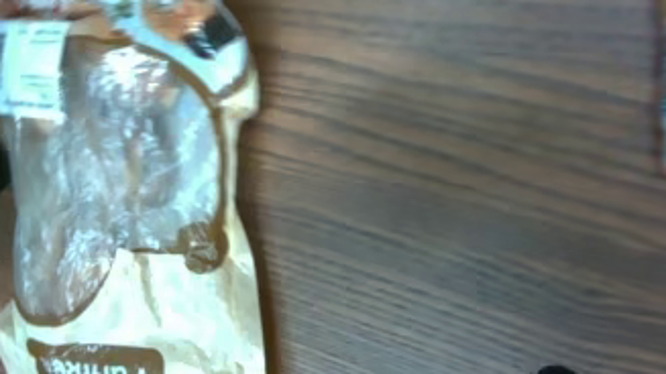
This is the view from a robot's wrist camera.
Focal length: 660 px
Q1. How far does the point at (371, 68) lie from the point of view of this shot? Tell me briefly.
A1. Roughly 251 mm.

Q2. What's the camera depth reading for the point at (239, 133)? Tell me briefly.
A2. Looks like 271 mm.

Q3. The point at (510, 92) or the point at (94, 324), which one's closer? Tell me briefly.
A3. The point at (510, 92), by the look of it.

